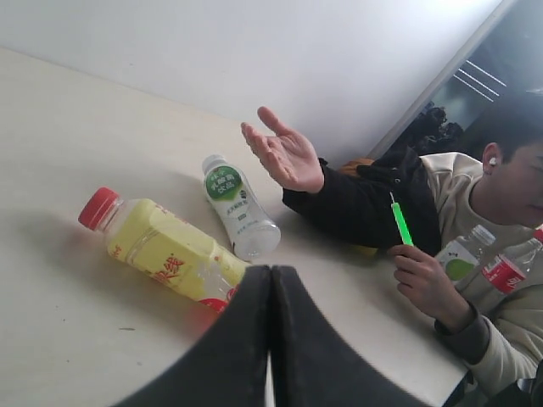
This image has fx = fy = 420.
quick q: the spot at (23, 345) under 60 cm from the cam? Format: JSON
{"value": true}
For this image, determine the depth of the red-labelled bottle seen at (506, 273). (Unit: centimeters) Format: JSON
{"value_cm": 76.4}
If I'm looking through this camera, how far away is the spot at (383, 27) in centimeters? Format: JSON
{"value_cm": 111.6}
